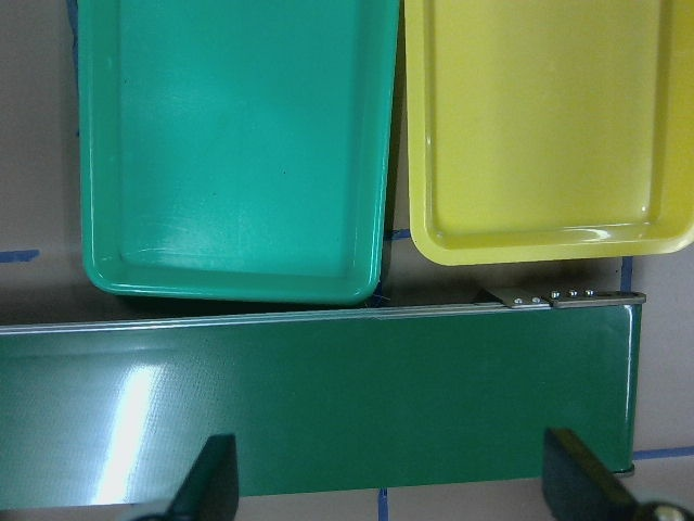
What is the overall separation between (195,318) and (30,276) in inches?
6.75

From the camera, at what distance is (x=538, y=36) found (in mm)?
430

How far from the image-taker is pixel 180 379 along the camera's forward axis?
0.40 m

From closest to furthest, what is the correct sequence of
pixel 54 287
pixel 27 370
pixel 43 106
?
1. pixel 27 370
2. pixel 43 106
3. pixel 54 287

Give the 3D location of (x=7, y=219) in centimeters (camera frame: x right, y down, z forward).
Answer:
(-29.9, -3.6, 43.9)

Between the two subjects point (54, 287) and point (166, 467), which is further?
point (54, 287)

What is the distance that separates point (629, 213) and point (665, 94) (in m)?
0.11

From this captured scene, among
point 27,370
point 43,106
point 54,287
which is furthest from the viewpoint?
point 54,287

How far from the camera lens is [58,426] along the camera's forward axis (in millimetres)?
402

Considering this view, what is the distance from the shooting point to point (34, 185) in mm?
435

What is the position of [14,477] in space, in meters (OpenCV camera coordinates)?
(-0.272, 0.176, 0.407)

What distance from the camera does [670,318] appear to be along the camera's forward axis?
19.11 inches

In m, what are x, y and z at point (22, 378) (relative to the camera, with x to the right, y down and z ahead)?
(-0.257, 0.092, 0.394)

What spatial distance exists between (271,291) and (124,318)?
142mm

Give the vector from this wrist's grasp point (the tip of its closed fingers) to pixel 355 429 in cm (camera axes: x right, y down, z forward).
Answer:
(-0.7, 8.0, 25.2)

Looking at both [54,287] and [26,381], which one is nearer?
[26,381]

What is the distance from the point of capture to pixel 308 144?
0.44 m

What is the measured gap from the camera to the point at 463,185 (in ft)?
1.47

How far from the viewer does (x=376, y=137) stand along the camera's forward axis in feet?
1.38

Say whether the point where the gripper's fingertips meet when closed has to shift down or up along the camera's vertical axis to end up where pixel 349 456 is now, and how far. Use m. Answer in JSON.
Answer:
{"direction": "down", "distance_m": 0.104}

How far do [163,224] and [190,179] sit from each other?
46mm

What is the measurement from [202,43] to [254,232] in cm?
16.3

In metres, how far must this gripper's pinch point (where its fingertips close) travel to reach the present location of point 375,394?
0.25

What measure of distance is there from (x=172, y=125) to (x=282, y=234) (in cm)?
13.1

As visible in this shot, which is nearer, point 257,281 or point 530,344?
point 530,344

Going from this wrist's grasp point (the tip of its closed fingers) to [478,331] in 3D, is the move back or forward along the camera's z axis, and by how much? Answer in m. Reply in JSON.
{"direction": "forward", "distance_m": 0.243}

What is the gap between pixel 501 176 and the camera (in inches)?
17.71
